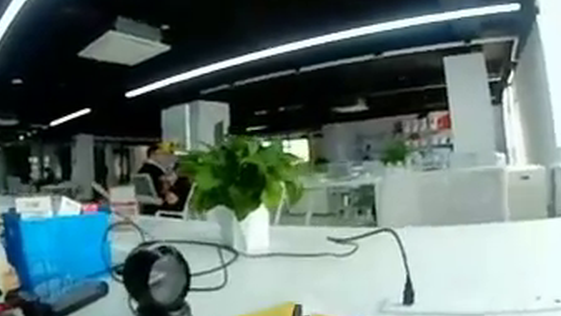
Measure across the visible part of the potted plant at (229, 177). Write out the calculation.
Actual span ≈ 26.1 cm
Edges: (192, 153), (276, 207)
Apparent span = √((276 - 192)² + (207 - 153)²) = 100 px
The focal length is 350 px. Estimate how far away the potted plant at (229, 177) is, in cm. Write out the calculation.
Distance from the camera = focal length · actual span / apparent span = 350 · 26.1 / 100 = 91.3 cm
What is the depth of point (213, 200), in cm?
86.6
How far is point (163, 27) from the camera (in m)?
3.733
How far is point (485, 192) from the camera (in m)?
1.046
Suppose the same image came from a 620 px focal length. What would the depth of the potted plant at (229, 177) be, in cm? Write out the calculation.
Distance from the camera = focal length · actual span / apparent span = 620 · 26.1 / 100 = 161.8 cm
